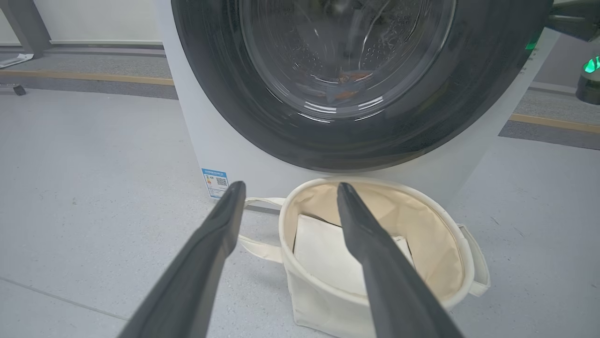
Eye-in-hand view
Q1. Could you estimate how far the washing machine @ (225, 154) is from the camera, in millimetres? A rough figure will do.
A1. Close to 538 mm.

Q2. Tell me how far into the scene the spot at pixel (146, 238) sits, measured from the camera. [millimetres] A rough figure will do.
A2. 611 mm from the camera.

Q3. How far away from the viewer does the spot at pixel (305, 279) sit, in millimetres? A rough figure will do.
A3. I'd say 319 mm.

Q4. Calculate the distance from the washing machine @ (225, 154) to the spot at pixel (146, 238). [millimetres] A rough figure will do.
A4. approx 336 mm

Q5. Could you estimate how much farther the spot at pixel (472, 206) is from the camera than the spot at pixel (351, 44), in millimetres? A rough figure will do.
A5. The spot at pixel (472, 206) sits 332 mm further back.

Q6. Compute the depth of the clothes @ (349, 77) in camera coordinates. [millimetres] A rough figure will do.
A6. 403 mm or so.

